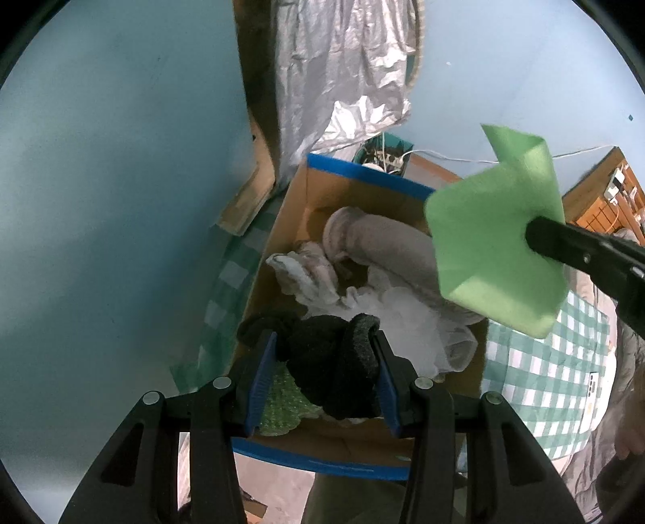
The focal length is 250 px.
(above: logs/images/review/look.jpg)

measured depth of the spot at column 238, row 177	0.30 m
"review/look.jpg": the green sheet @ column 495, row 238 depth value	0.11 m
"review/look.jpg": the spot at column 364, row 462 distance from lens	0.18 m
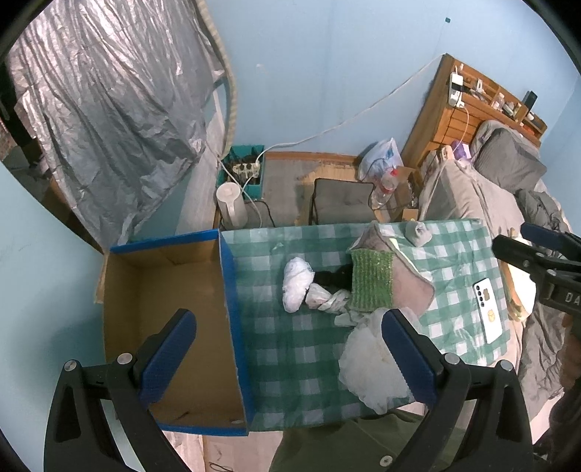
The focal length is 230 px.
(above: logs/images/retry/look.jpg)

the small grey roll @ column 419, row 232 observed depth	0.43 m
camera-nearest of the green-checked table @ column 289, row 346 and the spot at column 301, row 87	the green-checked table @ column 289, row 346
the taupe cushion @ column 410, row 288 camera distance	0.37 m
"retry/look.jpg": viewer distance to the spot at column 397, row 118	1.13 m
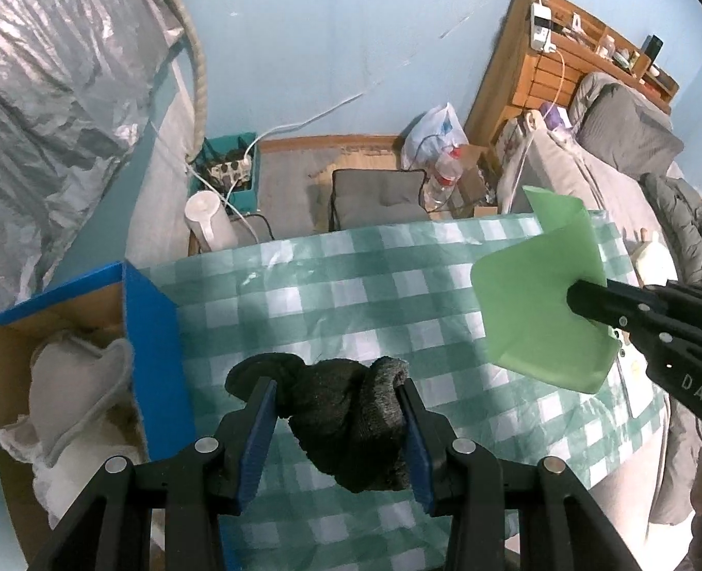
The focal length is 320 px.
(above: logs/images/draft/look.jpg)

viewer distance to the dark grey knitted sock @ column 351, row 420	0.09 m
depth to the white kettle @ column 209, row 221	0.87 m
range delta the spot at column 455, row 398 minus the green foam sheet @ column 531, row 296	0.13 m
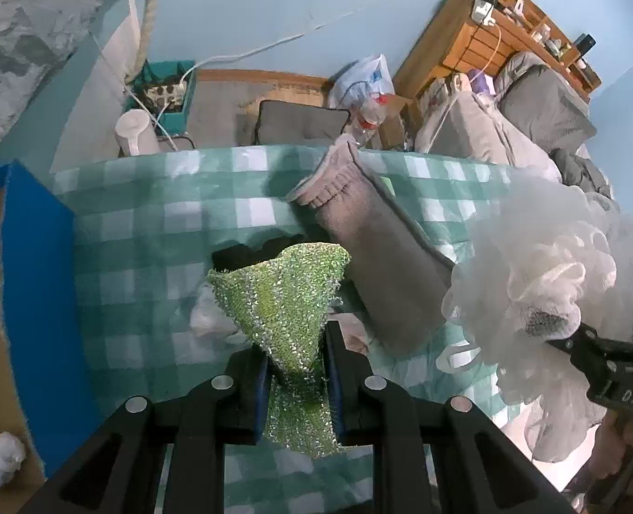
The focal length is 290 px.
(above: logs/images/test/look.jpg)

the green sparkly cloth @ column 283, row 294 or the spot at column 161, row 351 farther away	the spot at column 161, row 351
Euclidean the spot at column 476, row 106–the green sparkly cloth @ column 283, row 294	1.12 m
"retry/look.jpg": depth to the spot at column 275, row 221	1.28 m
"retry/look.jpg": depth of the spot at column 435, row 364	0.06 m
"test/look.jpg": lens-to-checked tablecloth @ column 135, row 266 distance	0.22 m
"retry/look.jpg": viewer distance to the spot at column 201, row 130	0.58 m
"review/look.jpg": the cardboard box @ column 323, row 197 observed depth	0.32 m
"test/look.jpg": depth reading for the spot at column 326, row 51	1.02 m
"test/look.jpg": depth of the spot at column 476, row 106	0.84 m
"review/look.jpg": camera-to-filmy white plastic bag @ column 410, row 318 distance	0.19 m
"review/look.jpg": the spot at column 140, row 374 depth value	0.24 m
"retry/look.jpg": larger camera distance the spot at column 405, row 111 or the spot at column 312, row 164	the spot at column 312, row 164
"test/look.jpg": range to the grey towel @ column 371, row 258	0.23 m
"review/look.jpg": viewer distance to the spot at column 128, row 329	0.20 m
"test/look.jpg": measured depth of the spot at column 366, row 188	0.24 m
